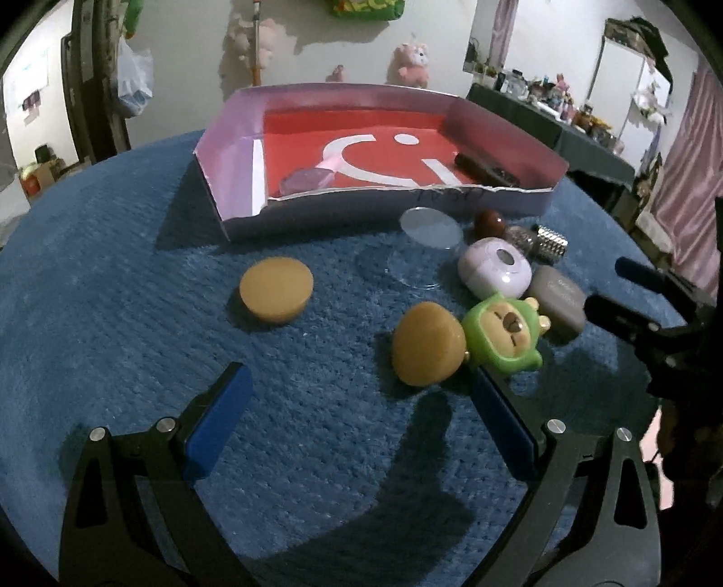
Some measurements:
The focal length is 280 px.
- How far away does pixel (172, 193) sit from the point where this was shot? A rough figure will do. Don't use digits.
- Twenty-one centimetres
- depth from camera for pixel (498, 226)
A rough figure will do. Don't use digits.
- Eighteen centimetres
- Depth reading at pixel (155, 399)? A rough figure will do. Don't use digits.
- Ten centimetres
